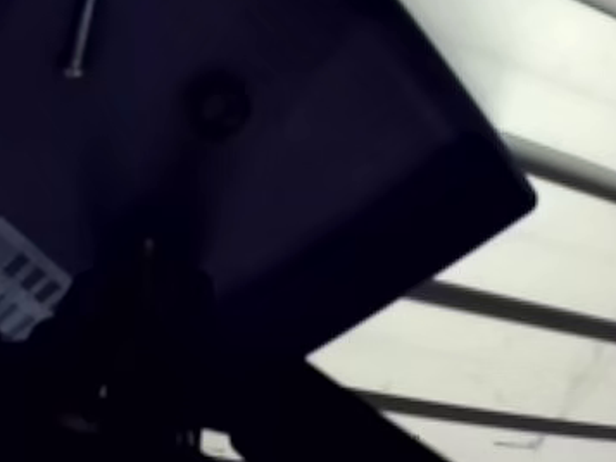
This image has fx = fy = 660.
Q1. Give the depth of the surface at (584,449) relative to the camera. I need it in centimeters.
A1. 25.0 cm.

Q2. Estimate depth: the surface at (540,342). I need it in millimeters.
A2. 213 mm.

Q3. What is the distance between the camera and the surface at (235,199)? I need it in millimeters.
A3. 169 mm.

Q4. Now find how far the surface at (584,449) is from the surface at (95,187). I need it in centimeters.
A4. 21.7 cm.

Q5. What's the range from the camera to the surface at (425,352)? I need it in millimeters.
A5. 212 mm.

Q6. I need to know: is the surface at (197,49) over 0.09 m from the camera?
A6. Yes.

